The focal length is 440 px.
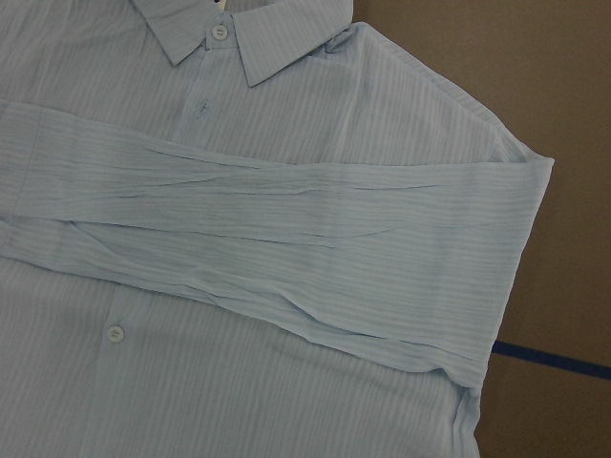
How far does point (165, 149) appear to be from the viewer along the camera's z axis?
1.168 feet

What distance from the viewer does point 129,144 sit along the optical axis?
35.6 cm

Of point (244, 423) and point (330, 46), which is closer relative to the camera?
point (244, 423)

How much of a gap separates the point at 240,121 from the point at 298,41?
0.275 feet

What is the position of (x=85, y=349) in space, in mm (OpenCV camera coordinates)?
(-166, 92, 331)

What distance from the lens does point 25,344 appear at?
33.0 cm

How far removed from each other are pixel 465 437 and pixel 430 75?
0.288 meters

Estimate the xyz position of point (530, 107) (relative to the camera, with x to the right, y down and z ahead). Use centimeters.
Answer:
(19.0, -10.2, 37.4)

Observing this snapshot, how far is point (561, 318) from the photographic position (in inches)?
13.77

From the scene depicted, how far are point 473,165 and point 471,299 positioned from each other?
0.356 feet

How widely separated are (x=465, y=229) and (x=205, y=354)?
22.4cm

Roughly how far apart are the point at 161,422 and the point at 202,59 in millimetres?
288

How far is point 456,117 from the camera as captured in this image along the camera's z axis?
369mm

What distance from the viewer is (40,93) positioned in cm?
35.9

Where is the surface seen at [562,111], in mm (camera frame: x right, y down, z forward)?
(218, -99, 375)

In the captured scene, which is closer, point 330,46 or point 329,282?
point 329,282

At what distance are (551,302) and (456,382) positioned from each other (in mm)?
103

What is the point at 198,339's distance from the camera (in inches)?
13.15

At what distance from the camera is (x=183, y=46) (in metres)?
0.368

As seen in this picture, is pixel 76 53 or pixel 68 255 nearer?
pixel 68 255

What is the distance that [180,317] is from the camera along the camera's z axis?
33.6 centimetres
